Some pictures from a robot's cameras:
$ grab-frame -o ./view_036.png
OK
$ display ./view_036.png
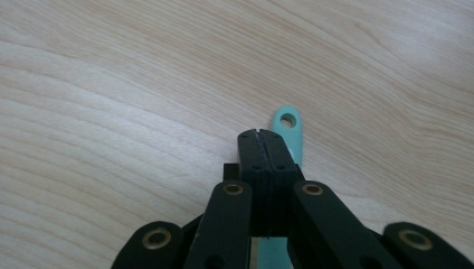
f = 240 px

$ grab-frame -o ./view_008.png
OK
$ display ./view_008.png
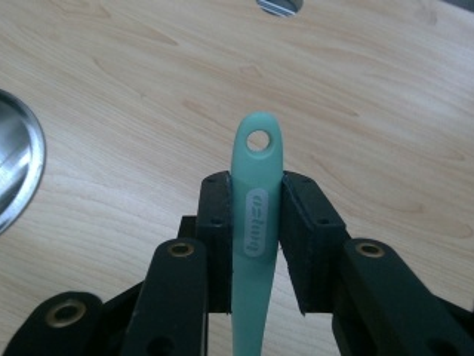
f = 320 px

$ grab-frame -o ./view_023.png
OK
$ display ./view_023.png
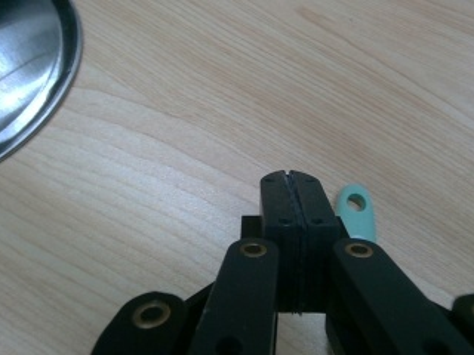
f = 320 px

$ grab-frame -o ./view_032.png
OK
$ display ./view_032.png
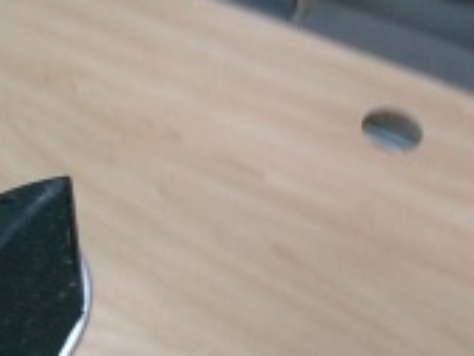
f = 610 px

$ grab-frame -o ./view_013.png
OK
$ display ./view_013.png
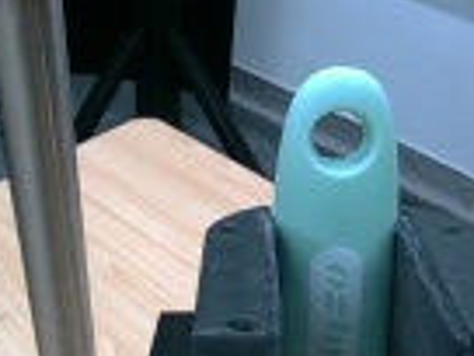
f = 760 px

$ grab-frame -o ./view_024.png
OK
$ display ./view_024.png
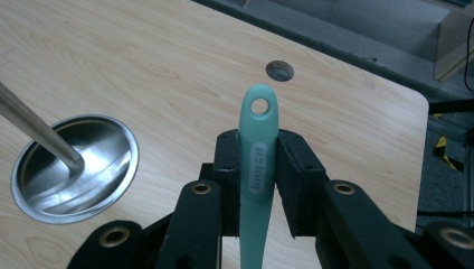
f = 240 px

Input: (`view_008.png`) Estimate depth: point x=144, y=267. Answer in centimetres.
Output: 22.2 centimetres
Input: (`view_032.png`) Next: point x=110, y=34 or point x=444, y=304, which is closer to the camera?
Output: point x=444, y=304
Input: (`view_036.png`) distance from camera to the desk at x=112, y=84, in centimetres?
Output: 12.4 centimetres
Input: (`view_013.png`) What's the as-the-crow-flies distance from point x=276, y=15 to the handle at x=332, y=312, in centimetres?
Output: 184.3 centimetres
